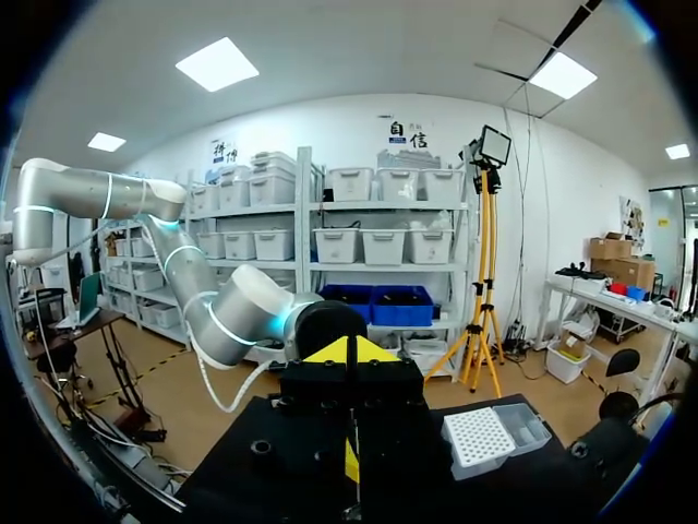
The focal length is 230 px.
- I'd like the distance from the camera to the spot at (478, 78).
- 141.8 cm
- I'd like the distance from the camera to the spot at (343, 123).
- 200.3 cm
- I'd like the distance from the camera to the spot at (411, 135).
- 193.8 cm
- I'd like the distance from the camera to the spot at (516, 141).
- 180.1 cm
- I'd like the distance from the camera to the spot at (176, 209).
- 43.5 cm
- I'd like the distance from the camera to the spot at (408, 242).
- 155.5 cm
